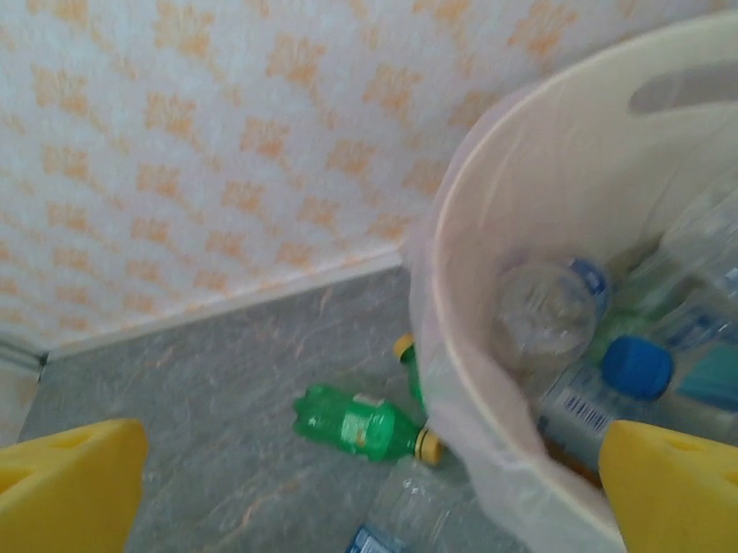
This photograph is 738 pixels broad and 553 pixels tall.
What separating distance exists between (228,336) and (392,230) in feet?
0.925

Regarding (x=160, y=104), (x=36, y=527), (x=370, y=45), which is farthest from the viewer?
(x=160, y=104)

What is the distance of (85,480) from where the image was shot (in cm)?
7.5

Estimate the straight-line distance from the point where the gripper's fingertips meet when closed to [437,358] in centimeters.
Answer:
10.4

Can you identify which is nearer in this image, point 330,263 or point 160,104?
point 160,104

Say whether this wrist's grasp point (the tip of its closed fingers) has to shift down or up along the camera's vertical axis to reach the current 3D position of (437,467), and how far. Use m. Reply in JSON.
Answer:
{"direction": "down", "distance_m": 0.160}

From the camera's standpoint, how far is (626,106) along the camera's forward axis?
27.0 cm

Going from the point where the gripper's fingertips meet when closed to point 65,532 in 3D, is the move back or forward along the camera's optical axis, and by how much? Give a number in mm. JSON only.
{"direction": "back", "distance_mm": 23}

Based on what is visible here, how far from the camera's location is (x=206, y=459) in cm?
55.8

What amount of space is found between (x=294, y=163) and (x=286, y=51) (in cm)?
12.9

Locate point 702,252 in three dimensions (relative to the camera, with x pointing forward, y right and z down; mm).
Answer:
(213, 157, -9)

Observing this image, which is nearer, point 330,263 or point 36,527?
point 36,527

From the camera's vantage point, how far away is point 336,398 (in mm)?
470

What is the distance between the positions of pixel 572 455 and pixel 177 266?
56.0 centimetres

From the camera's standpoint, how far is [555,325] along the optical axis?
0.828 ft

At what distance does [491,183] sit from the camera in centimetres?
26.2

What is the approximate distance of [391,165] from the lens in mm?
514

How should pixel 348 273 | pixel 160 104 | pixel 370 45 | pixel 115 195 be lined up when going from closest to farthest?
pixel 370 45, pixel 160 104, pixel 115 195, pixel 348 273

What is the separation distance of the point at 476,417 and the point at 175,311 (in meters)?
0.671

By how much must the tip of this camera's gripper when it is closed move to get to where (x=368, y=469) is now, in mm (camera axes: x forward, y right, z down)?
(383, -6, 174)

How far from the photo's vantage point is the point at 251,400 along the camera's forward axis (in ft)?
1.895

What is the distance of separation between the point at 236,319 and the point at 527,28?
20.36 inches

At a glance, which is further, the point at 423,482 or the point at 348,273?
the point at 348,273

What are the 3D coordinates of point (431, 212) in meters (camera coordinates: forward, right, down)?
(0.231, 0.030, -0.031)

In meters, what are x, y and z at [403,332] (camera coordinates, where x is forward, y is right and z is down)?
(0.546, 0.036, 0.072)

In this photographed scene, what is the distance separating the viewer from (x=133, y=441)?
0.089 metres

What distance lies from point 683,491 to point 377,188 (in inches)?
19.37
